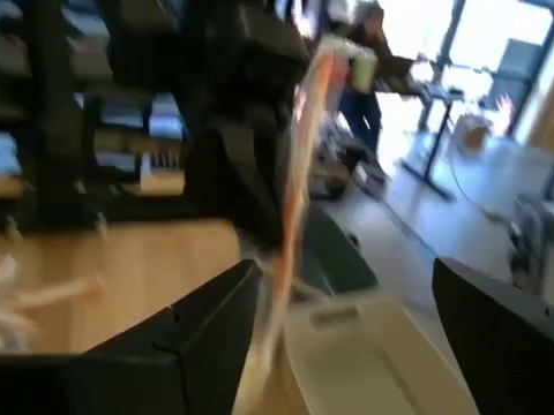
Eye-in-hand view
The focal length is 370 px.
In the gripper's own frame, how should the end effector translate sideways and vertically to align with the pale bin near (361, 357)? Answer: 41 mm right; 260 mm down
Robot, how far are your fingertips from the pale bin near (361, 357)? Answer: 361 mm
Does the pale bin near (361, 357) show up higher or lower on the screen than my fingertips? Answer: lower
